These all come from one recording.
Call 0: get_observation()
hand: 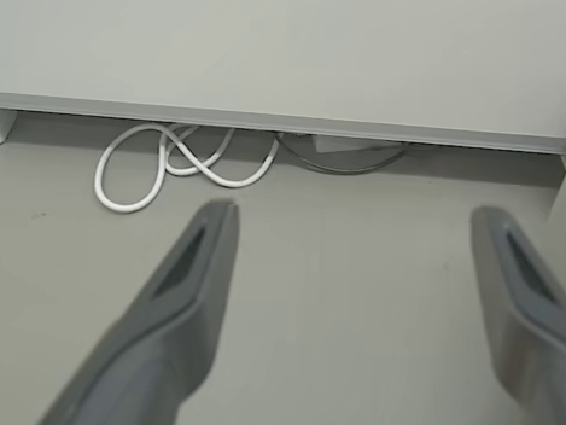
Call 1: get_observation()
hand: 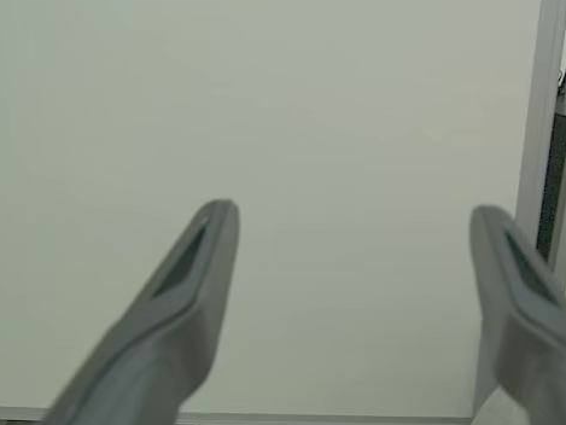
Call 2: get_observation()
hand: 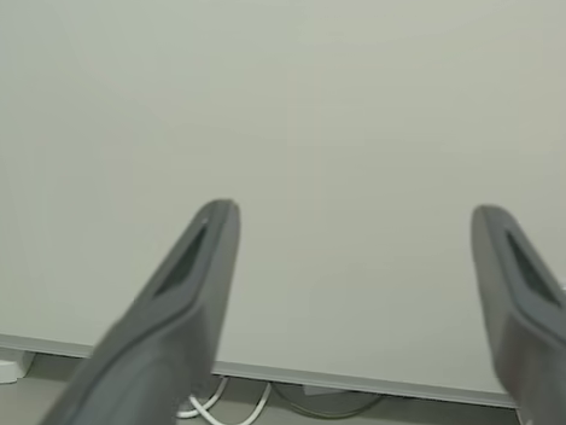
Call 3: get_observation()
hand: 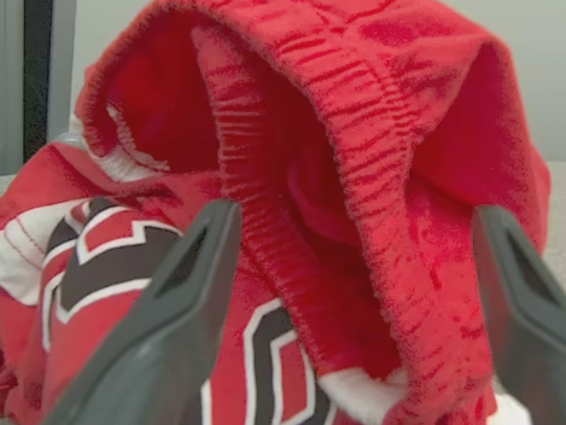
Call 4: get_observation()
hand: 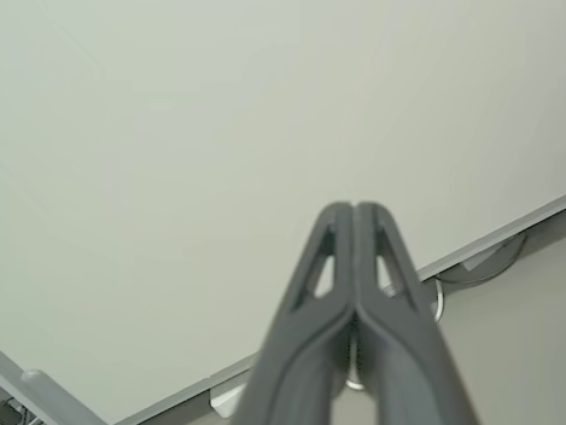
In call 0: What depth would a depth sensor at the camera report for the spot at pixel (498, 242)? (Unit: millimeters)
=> Around 91 mm.
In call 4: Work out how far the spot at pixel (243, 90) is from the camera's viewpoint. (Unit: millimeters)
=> 731 mm.
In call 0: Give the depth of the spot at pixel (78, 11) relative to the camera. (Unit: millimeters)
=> About 606 mm from the camera.
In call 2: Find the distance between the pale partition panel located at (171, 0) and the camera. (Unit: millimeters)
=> Maybe 595 mm.
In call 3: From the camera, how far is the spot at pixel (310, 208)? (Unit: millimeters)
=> Estimated at 142 mm.
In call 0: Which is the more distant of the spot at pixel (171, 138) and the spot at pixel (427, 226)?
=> The spot at pixel (171, 138) is farther.
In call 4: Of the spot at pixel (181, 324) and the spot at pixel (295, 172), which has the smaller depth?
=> The spot at pixel (295, 172) is nearer the lens.
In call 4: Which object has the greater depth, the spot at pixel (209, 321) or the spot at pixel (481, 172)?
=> Looks like the spot at pixel (209, 321).
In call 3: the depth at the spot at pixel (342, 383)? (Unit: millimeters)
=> Roughly 118 mm from the viewpoint.
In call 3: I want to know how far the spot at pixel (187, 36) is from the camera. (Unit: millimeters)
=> About 149 mm from the camera.
